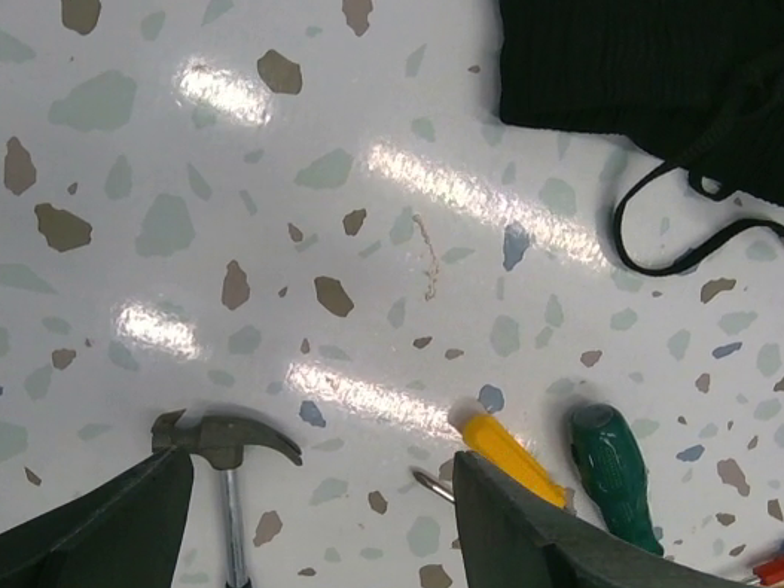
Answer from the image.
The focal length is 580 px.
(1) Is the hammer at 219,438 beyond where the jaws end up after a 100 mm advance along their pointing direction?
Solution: Nope.
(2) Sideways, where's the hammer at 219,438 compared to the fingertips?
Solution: To line the gripper up with the hammer at 219,438, it needs to move 5.0 cm to the left.
